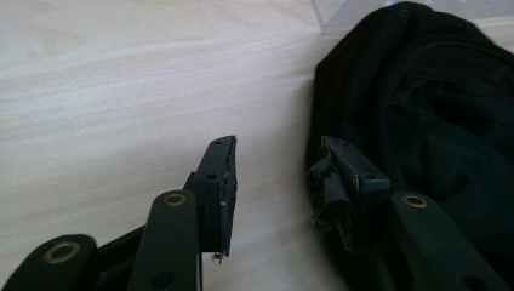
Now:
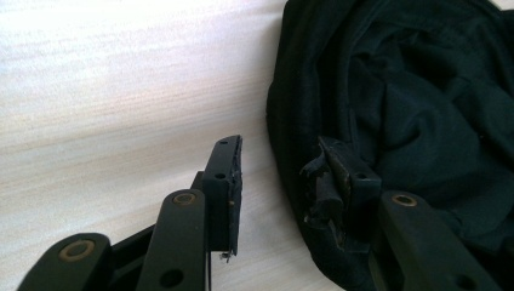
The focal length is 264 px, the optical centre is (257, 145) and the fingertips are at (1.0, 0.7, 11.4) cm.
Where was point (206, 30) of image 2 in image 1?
[244, 93]
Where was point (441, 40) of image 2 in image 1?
[469, 90]
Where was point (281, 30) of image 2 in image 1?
[314, 88]
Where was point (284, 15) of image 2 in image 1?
[316, 75]
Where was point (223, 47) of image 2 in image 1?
[260, 107]
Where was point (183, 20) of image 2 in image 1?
[224, 85]
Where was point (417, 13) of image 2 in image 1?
[440, 67]
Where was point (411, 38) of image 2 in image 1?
[437, 89]
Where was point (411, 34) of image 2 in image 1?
[437, 86]
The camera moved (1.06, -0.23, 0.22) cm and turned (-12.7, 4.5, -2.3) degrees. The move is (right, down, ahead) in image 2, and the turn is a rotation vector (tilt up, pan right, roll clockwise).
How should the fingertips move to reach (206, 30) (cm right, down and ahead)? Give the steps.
Same point in image 1: (244, 93)
Lens distortion: small
With the camera's turn undone = (244, 93) rotated by (12.7, -4.5, 2.3) degrees = (225, 27)
Parallax in x = 225 − 206 = 19 px
Pixels from centre = 225 − 257 = -32 px
Depth = (focal length × move right − pixels from centre × move ahead) ÷ parallax = (264 × 1.06 − (-32) × 0.22) ÷ 19 = (279.84 − (-7.04)) ÷ 19 = 286.88 ÷ 19 = 15.1 cm
Right of the camera = (x − centre x) × depth ÷ focal length = (206 − 257) × 15.1 ÷ 264 = -2.9 cm
Down from the camera = (y − centre y) × depth ÷ focal length = (30 − 145) × 15.1 ÷ 264 = -6.6 cm
Offset = (right, down, depth) − fingertips = (-2.9, -6.6, 15.1) − (1.0, 0.7, 11.4) = (-3.9, -7.3, 3.7) cm
Would closing now pinch that exact spot? no
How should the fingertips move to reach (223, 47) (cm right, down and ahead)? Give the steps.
Same point in image 1: (260, 107)
Lens distortion: small
With the camera's turn undone = (260, 107) rotated by (12.7, -4.5, 2.3) degrees = (242, 44)
Parallax in x = 242 − 223 = 19 px
Pixels from centre = 242 − 257 = -15 px
Depth = (focal length × move right − pixels from centre × move ahead) ÷ parallax = (264 × 1.06 − (-15) × 0.22) ÷ 19 = (279.84 − (-3.3)) ÷ 19 = 283.14 ÷ 19 = 14.9 cm
Right of the camera = (x − centre x) × depth ÷ focal length = (223 − 257) × 14.9 ÷ 264 = -1.9 cm
Down from the camera = (y − centre y) × depth ÷ focal length = (47 − 145) × 14.9 ÷ 264 = -5.5 cm
Offset = (right, down, depth) − fingertips = (-1.9, -5.5, 14.9) − (1.0, 0.7, 11.4) = (-2.9, -6.2, 3.5) cm
Would closing now pinch that exact spot? no
